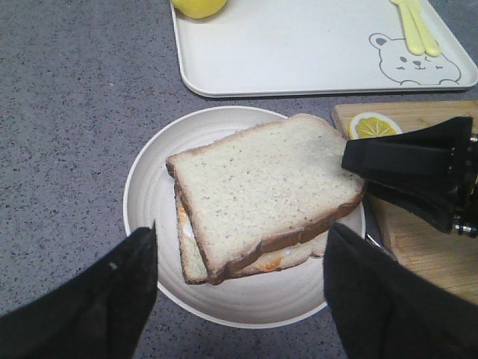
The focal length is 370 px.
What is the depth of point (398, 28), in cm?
51.3
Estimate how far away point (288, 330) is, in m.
0.28
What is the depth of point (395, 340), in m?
0.08
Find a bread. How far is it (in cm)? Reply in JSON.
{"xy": [261, 190], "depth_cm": 28.3}
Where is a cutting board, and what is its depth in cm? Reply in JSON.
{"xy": [444, 258], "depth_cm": 31.4}
